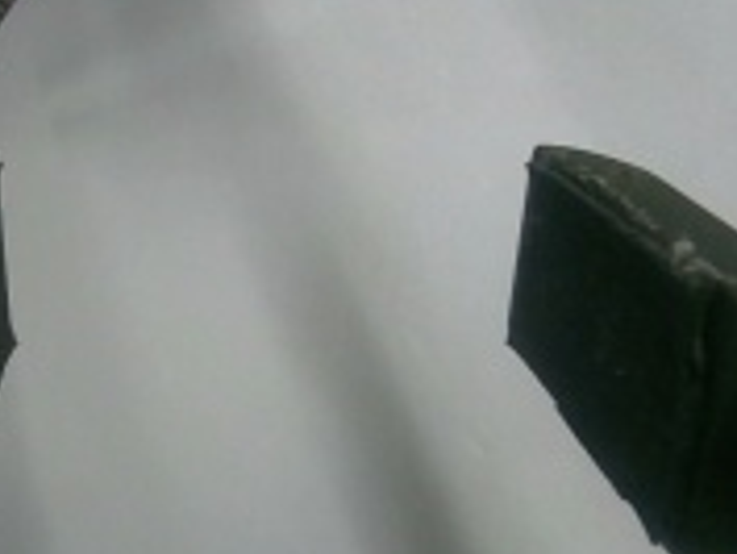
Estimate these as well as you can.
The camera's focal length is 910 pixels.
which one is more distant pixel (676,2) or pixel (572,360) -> pixel (676,2)
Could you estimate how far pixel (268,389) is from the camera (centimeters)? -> 15.9 cm
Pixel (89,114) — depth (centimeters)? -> 18.1 cm
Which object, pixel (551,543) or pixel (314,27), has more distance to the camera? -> pixel (314,27)
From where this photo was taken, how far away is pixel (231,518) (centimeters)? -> 15.1 cm
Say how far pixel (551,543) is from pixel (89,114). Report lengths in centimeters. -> 11.8 cm
